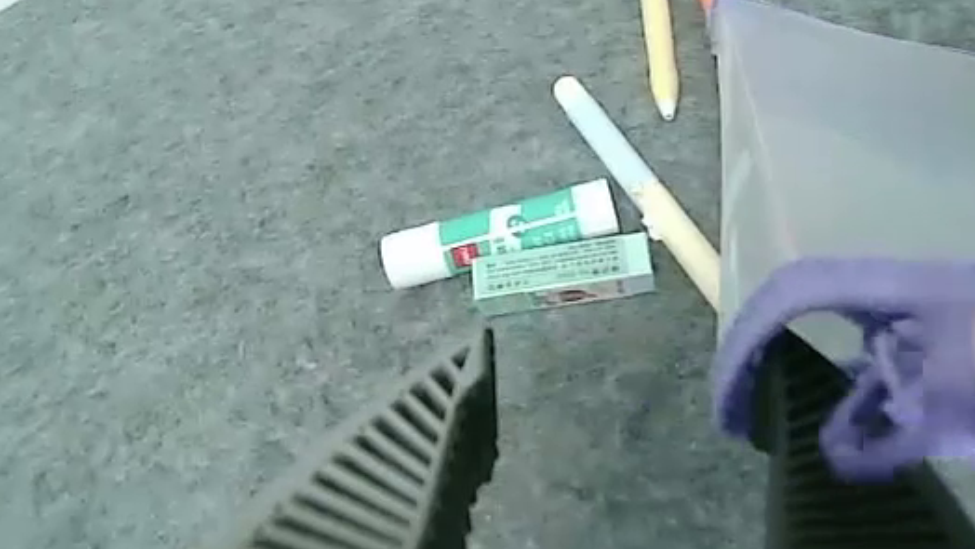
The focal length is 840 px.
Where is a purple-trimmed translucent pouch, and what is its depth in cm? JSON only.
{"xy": [923, 427], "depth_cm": 8.7}
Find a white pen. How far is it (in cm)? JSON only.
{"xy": [667, 222], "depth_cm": 28.6}
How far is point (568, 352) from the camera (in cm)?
27.7
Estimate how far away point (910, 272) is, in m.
0.098
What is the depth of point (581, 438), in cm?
26.1
